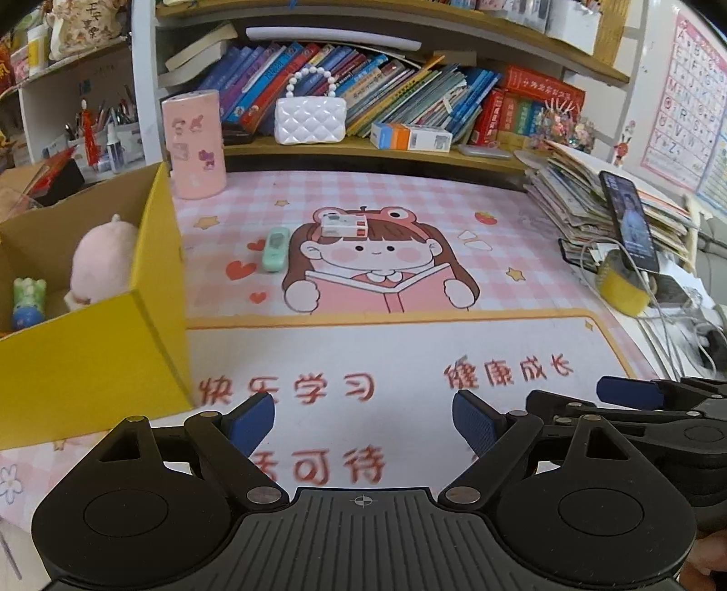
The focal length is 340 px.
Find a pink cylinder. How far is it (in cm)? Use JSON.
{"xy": [194, 142], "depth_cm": 39.2}
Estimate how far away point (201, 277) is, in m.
0.33
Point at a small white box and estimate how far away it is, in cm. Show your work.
Location: (344, 226)
Endpoints: (321, 224), (367, 224)
Size in pixels = 367 - 321 = 46 px
Actual size ~ 5.6 cm
Distance = focal length * actual size / size in pixels = 340 * 5.6 / 46 = 41.4 cm
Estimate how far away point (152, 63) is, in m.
0.36
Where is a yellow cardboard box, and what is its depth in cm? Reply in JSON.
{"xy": [90, 364], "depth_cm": 15.0}
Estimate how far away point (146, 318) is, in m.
0.15
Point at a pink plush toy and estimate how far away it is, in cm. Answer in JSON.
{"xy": [103, 258], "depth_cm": 21.4}
